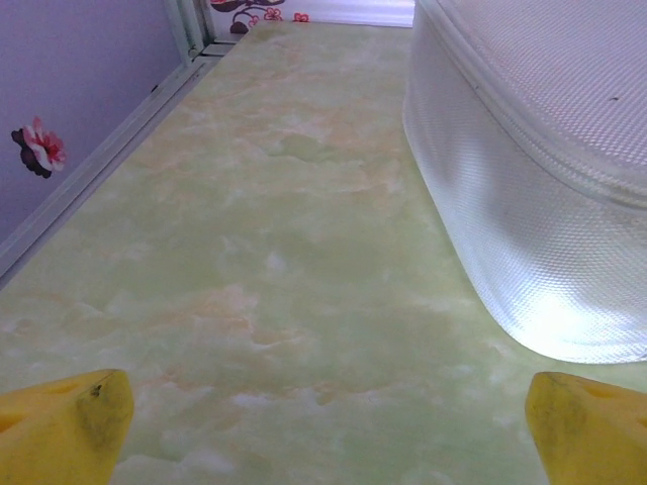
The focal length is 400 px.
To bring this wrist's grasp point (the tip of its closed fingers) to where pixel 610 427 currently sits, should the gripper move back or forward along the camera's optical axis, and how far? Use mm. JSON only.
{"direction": "back", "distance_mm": 27}

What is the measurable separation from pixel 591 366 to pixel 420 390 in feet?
0.240

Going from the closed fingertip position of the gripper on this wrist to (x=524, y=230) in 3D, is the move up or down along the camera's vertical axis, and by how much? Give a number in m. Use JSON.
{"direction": "up", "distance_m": 0.034}

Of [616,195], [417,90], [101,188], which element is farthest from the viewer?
[101,188]

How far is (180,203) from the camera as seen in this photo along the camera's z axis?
24.2 centimetres

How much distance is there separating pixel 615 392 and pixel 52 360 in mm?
206

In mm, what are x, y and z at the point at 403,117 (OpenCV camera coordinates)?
(54, -84, 267)

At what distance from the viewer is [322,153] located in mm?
268

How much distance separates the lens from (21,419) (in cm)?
6.9

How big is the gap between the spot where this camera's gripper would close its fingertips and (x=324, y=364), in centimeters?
7.8

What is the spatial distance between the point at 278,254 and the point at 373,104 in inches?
6.31

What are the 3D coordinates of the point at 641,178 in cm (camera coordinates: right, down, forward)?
(8.5, -1.7, 10.6)

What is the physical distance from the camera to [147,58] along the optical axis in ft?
1.269

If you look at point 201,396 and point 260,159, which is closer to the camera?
point 201,396

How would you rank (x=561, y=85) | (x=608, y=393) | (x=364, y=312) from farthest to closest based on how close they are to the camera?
(x=364, y=312)
(x=561, y=85)
(x=608, y=393)

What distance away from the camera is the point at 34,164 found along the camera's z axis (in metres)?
0.297

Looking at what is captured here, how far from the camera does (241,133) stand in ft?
0.946

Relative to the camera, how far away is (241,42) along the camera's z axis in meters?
0.396

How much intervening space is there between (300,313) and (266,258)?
0.040m

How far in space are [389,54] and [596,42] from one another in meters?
0.236

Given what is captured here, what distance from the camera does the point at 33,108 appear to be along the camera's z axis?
28.8cm

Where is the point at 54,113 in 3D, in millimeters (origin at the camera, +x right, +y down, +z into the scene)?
(-209, -100, 304)

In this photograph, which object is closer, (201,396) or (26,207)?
(201,396)

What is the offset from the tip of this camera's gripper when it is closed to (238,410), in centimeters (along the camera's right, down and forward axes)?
(-3.5, 3.8, 6.3)

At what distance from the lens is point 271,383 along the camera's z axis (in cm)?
16.5

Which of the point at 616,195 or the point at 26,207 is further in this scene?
the point at 26,207
